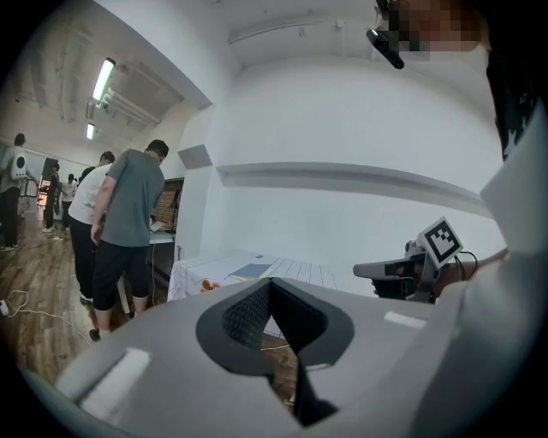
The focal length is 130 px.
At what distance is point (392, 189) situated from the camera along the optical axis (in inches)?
31.85

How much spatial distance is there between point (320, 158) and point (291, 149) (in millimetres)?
230

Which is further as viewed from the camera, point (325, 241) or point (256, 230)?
point (256, 230)

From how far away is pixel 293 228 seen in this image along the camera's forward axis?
3.339ft

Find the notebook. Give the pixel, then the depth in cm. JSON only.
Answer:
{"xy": [253, 271], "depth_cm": 65.7}

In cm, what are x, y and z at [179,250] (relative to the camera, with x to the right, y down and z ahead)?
(-93.4, 32.7, 110.3)

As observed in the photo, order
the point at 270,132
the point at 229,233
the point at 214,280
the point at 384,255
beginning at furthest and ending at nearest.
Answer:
the point at 229,233 > the point at 270,132 > the point at 384,255 > the point at 214,280

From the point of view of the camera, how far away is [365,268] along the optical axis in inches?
7.54

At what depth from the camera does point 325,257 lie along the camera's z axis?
92.8 centimetres

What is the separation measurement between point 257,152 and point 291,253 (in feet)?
2.84

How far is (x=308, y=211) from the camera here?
99.4cm

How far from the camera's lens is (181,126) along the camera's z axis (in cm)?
150.4

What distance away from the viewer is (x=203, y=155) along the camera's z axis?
40.12 inches

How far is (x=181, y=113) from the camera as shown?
5.198 ft

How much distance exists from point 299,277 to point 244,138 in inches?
46.22

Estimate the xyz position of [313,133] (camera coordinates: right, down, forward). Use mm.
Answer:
(309, -647, 860)

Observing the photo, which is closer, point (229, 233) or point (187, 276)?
point (187, 276)

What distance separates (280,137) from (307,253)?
37.43 inches
